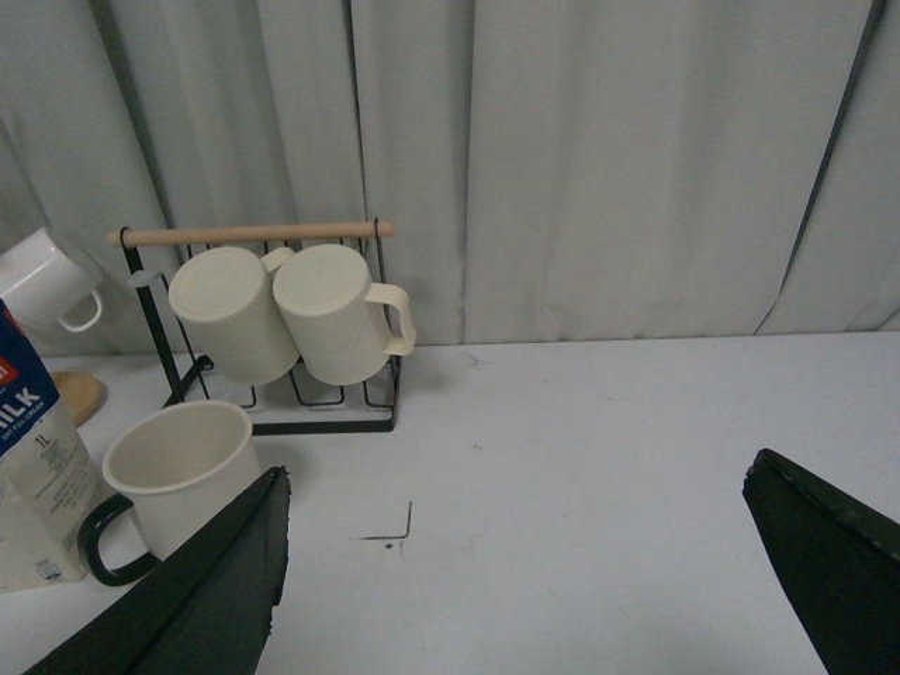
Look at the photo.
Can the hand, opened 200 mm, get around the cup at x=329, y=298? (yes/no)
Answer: Yes
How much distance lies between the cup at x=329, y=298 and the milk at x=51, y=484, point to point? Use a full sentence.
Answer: In the real scene, the cup at x=329, y=298 and the milk at x=51, y=484 are separated by 221 mm, point to point.
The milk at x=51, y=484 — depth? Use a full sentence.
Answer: Looking through the camera, the milk at x=51, y=484 is about 365 mm away.
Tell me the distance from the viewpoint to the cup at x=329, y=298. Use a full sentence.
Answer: In this image, the depth of the cup at x=329, y=298 is roughly 422 mm.
